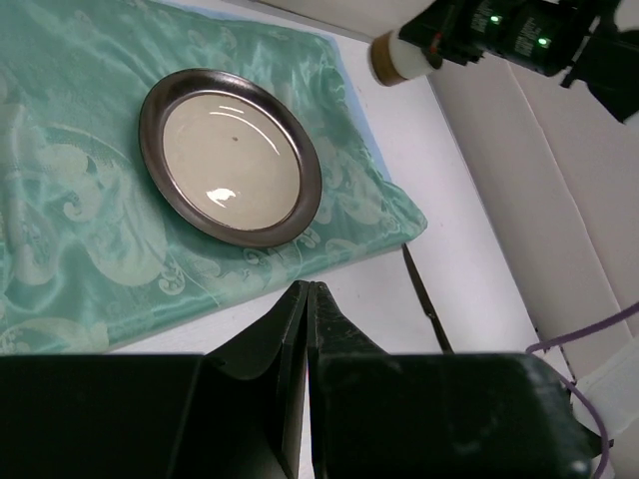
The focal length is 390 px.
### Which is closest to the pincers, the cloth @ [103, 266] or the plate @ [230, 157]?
the cloth

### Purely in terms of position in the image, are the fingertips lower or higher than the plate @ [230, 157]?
lower

